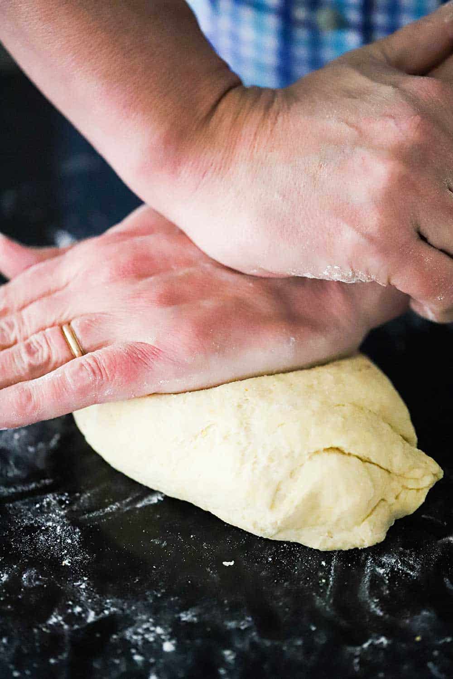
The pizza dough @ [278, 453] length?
17.0 cm.

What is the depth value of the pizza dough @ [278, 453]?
48.0 cm.

